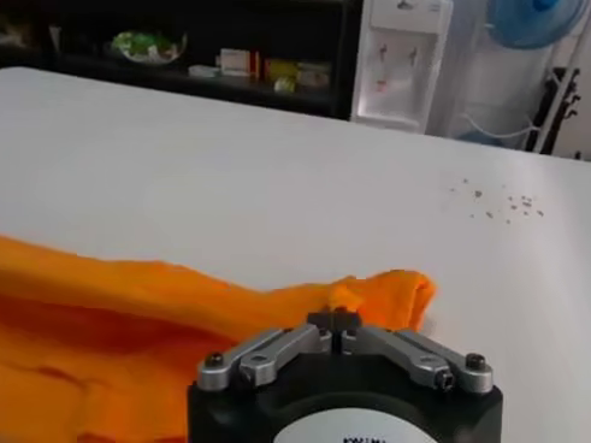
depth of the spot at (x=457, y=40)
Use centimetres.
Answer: 154.4
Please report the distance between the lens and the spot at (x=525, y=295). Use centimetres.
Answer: 34.0
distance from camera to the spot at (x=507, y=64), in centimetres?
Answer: 159.2
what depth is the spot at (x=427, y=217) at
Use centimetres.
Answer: 43.2
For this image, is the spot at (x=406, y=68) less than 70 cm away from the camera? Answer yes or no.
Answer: No.
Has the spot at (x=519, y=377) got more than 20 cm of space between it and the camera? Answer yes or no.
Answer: Yes.
